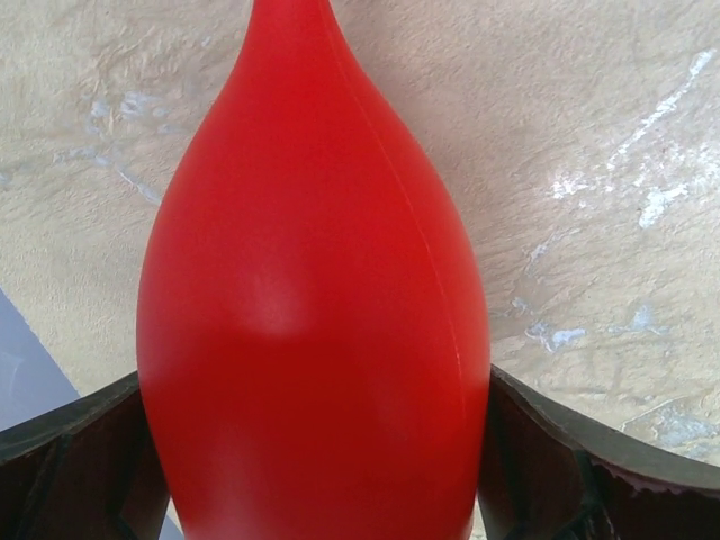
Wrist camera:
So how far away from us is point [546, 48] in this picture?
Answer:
about 11.0 cm
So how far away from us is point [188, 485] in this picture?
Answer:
about 9.5 cm
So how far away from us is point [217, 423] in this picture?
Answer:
about 8.8 cm
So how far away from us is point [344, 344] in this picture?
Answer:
about 8.3 cm
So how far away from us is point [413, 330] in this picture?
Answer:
about 8.5 cm
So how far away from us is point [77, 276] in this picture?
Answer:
about 16.8 cm
